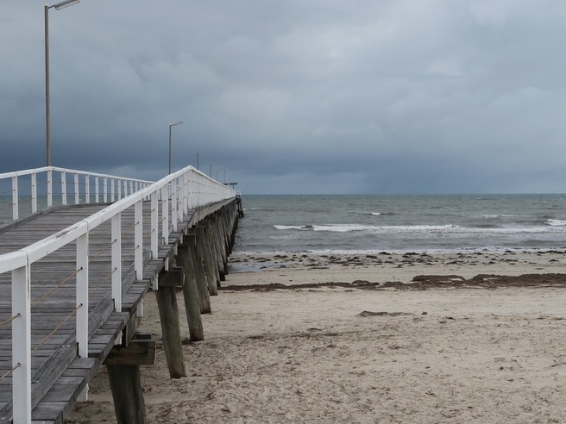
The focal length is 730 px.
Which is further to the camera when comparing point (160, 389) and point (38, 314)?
point (160, 389)

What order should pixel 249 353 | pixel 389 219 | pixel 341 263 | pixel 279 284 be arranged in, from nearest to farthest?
1. pixel 249 353
2. pixel 279 284
3. pixel 341 263
4. pixel 389 219

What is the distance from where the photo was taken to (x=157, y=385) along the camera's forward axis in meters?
8.31

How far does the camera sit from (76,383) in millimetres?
3915

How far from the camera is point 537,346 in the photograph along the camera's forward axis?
9526mm

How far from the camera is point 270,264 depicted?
26397 millimetres

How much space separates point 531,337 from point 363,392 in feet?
11.9

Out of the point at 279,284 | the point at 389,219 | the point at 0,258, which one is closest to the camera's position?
the point at 0,258

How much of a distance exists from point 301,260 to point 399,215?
1739 inches

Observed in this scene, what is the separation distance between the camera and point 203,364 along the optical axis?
9331 millimetres

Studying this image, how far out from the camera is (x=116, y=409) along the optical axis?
6.03 metres

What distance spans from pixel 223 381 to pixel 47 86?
9899mm

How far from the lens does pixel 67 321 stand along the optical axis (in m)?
5.36

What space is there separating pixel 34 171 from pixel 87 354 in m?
9.78

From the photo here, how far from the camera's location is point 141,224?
6.89 m

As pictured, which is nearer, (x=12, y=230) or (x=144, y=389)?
(x=144, y=389)

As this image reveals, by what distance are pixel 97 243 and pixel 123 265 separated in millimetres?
2908

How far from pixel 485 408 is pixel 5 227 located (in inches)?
329

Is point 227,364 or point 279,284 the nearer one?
point 227,364

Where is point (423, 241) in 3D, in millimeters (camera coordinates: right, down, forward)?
(7220, 1545, 38018)

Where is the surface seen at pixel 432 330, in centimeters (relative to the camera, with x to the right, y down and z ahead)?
(221, 176, 1087)

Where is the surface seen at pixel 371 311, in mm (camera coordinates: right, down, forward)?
(1595, 1806, 13254)

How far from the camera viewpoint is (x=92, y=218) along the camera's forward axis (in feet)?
15.8
